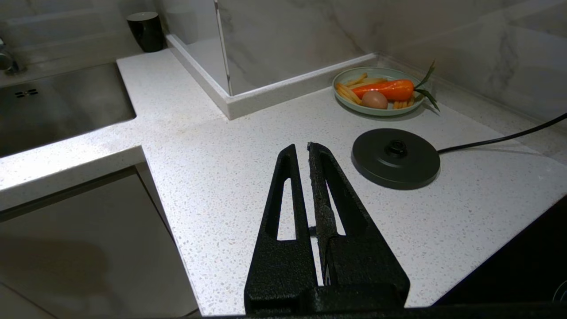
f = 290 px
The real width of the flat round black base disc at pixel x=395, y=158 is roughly 14cm.
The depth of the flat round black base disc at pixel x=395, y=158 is 45cm.
